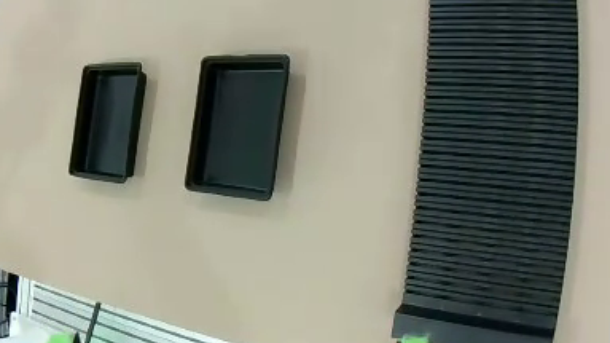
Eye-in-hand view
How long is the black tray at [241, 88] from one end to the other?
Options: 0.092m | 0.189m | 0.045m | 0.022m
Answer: 0.189m
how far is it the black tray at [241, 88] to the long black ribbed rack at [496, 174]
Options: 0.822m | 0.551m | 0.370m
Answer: 0.370m
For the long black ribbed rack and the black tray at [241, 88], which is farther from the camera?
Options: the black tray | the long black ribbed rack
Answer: the black tray
